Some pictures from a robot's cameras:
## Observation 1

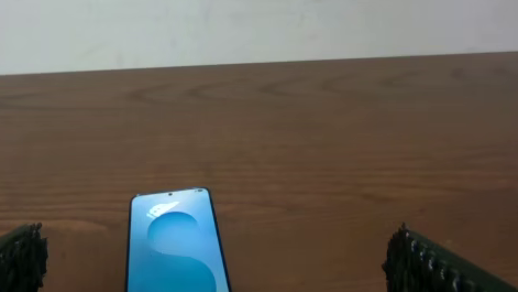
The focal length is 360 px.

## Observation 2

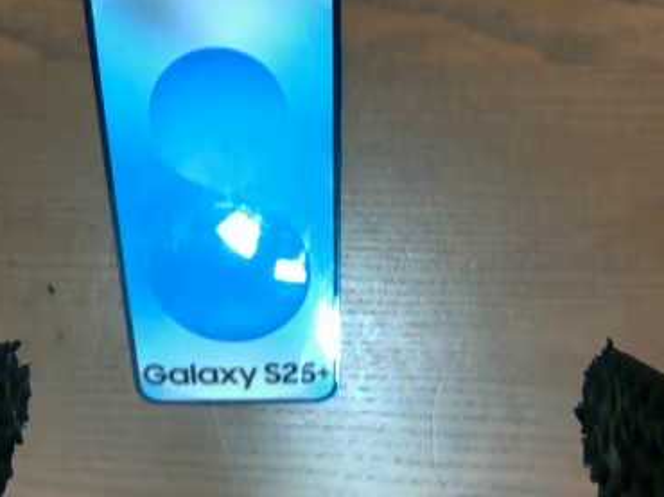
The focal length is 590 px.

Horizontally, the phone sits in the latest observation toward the left.
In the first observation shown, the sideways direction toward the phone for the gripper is left.
